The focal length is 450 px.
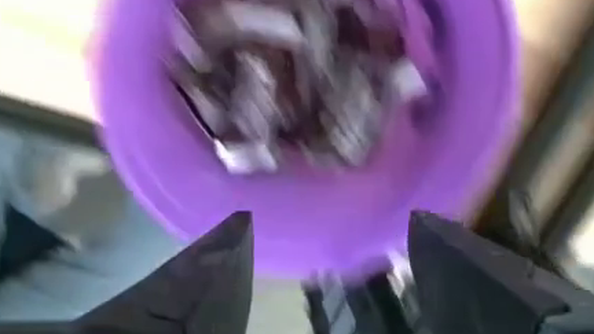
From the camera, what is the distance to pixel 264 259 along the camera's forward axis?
0.185m

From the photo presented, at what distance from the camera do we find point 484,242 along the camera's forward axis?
86 millimetres

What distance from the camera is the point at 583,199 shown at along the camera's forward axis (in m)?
0.320

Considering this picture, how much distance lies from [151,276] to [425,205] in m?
0.142

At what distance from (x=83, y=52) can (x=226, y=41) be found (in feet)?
0.348

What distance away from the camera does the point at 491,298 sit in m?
0.070

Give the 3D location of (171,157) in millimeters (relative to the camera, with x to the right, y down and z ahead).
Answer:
(-52, -4, 186)

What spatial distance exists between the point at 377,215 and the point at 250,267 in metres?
0.113

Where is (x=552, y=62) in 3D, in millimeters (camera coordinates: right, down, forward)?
(165, -68, 284)

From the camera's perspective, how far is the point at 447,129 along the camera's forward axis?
196mm

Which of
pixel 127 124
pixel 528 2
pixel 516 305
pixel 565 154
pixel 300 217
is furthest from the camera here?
pixel 565 154

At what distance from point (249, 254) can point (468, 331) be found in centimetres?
4.5

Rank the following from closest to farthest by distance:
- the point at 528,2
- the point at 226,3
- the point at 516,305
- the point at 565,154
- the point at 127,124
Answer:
the point at 516,305 < the point at 127,124 < the point at 226,3 < the point at 528,2 < the point at 565,154

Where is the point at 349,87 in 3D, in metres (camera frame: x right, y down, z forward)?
(0.025, -0.038, 0.211)

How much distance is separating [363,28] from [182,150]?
98 millimetres

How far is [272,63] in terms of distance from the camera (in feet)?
0.659

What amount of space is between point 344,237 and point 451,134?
0.213 feet

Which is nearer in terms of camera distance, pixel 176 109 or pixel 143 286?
pixel 143 286

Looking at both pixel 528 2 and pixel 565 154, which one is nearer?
pixel 528 2

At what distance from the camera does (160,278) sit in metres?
0.072

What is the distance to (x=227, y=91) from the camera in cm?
20.3

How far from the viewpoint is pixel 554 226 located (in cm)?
33.2

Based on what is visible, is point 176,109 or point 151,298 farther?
point 176,109
